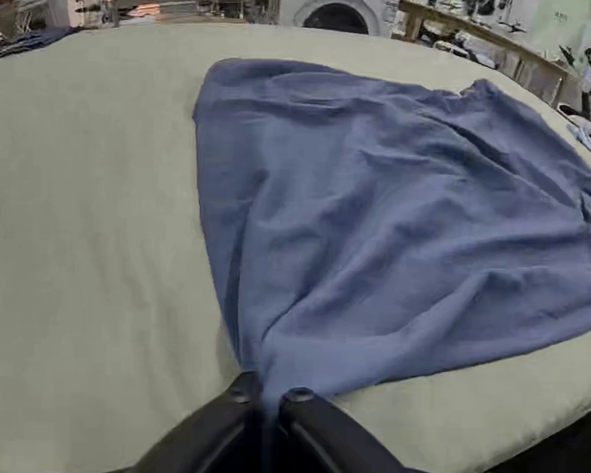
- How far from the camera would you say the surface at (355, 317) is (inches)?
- 6.9 in
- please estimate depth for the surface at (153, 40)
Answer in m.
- 0.581 m
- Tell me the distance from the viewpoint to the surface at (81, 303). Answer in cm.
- 14.2 cm
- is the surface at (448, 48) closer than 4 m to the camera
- Yes
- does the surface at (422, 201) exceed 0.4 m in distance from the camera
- No
